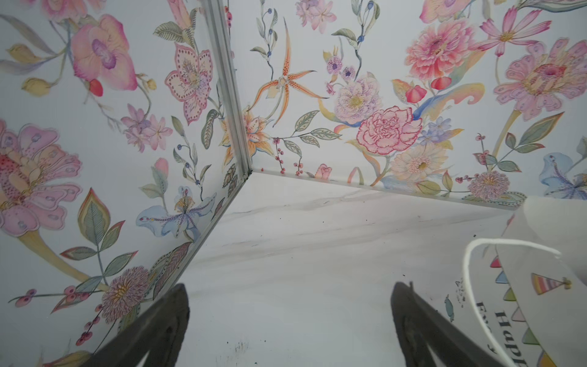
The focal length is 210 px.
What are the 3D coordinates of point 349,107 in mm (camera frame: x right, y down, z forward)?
(158, -179, 551)

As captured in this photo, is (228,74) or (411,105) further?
(228,74)

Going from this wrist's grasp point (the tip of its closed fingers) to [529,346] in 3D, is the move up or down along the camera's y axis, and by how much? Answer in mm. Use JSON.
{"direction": "down", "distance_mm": 77}

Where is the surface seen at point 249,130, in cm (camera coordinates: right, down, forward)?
(-13.6, -14.7, 67.0)

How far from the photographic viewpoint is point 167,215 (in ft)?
1.49

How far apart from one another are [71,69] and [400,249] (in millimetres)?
628

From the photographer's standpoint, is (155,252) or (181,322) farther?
(155,252)

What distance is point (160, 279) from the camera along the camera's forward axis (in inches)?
18.04

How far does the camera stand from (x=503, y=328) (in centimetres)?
18.9

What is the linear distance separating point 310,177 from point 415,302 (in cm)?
62.6

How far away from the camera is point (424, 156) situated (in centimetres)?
56.6

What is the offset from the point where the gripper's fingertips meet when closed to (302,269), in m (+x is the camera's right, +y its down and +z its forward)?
(0.023, 0.126, 0.335)

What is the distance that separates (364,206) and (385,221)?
64 mm

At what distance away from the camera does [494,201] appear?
1.886ft

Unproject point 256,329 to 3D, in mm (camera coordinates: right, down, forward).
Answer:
(-59, 240, 351)

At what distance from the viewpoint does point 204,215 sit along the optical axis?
0.58 meters

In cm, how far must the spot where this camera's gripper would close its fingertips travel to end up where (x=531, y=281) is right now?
21.1

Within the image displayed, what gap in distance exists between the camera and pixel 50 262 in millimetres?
275

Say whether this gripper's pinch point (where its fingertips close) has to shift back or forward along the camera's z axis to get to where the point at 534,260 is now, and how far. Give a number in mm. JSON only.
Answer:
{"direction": "forward", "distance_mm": 71}

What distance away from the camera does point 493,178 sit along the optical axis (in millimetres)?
549

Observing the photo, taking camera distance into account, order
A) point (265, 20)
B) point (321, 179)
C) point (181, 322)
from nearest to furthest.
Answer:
point (181, 322) → point (265, 20) → point (321, 179)

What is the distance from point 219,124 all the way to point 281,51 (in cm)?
24.8

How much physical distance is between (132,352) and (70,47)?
0.37 meters

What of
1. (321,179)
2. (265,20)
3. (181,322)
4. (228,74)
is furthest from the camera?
(321,179)

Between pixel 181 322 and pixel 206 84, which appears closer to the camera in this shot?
pixel 181 322

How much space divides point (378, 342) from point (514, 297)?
21.7cm

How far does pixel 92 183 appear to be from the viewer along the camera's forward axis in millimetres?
311
